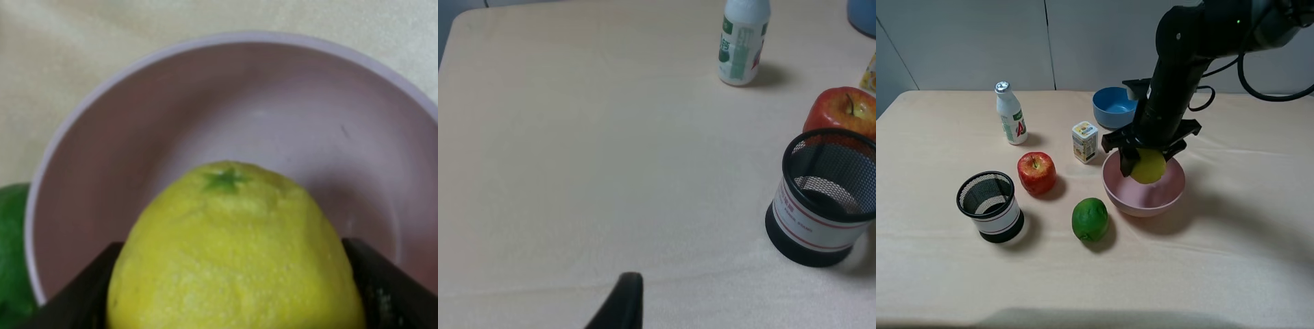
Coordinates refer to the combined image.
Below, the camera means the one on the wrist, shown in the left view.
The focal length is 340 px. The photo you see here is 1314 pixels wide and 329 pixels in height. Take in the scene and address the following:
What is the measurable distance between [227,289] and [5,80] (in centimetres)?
17.9

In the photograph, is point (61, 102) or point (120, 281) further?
point (61, 102)

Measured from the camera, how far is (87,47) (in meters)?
0.178

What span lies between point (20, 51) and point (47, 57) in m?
0.015

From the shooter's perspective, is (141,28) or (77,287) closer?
(77,287)

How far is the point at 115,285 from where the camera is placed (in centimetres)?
8.2

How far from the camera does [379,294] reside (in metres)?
0.081

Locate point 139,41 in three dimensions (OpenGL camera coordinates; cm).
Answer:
(-4.0, 5.6, -17.4)

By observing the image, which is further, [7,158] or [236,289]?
[7,158]

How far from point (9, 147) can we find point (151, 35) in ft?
0.340

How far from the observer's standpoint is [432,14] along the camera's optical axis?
0.487 ft

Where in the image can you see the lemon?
(236,254)

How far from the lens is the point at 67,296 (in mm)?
75

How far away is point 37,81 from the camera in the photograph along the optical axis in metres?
0.186

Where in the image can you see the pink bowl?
(103,157)

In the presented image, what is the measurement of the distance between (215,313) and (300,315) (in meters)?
0.018

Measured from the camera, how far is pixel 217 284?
0.071m

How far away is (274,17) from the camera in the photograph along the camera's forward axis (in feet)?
0.535

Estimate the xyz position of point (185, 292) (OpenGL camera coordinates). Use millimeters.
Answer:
(-7, -29, -71)
